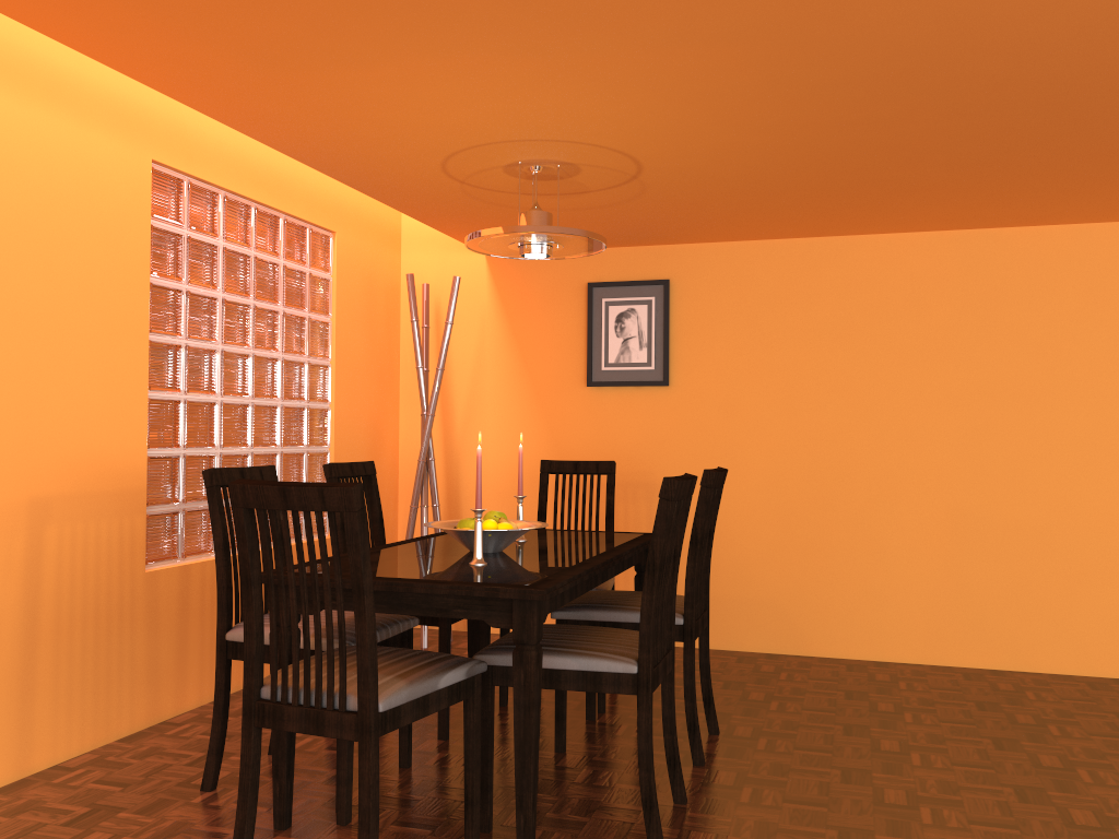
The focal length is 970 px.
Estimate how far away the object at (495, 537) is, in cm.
262.0
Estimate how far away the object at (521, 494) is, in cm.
289.1
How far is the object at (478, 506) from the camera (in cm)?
234.9
